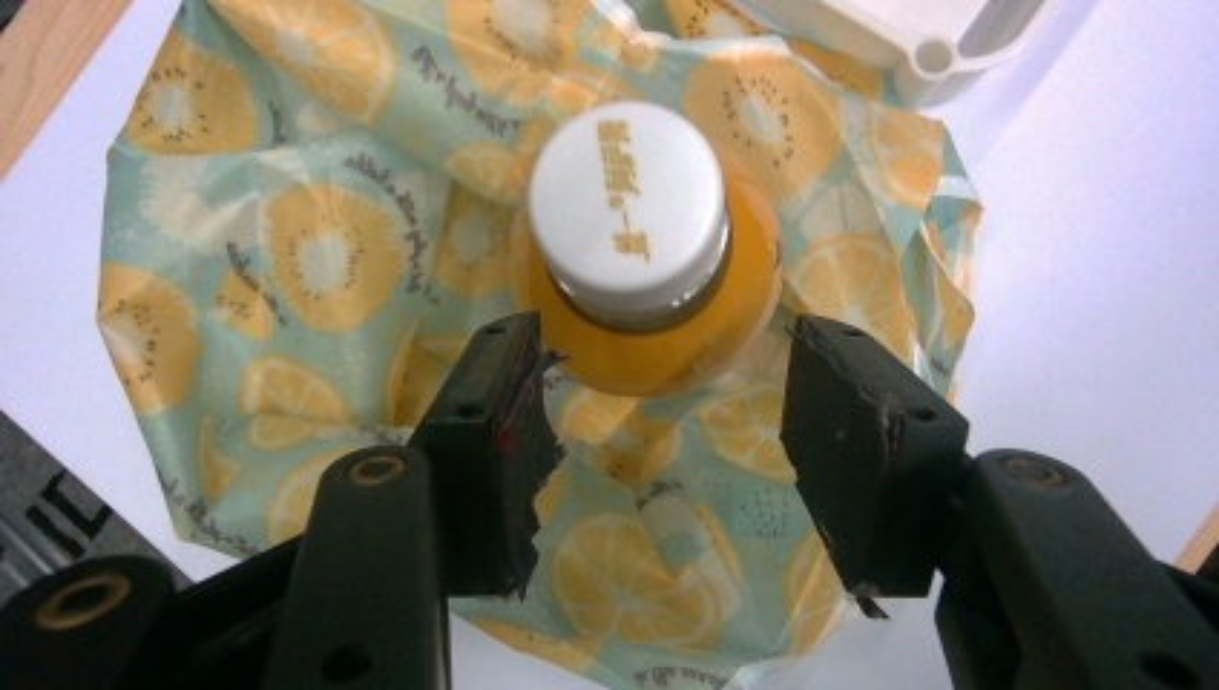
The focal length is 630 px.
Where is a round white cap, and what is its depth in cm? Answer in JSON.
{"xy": [628, 217], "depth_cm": 9.1}
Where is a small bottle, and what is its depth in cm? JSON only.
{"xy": [645, 260], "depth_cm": 9.1}
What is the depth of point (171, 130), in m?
0.191
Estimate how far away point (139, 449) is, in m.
0.279
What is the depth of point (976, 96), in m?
0.250
